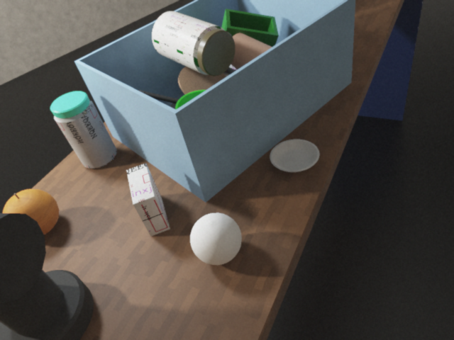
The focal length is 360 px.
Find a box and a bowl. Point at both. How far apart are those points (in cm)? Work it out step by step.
Box: at (147, 200), depth ≈ 49.5 cm
Bowl: at (294, 155), depth ≈ 60.4 cm
Gap in the image plane ≈ 22.9 cm
Depth gap = 60.4 − 49.5 = 10.9 cm
Distance = √(gap in the image plane² + depth gap²) = √(22.9² + 10.9²) = 25.4 cm
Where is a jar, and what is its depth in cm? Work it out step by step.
Pixel: (84, 129)
Edge pixels: (65, 94), (102, 166)
Span in pixels = √((102 − 65)² + (166 − 94)²) = 81 px
True span ≈ 14.0 cm
Depth = focal length × true span ÷ span in pixels = 360 × 14.0 ÷ 81 = 62.2 cm
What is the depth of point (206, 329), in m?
0.425
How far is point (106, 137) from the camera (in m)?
0.668
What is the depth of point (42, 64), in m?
3.660
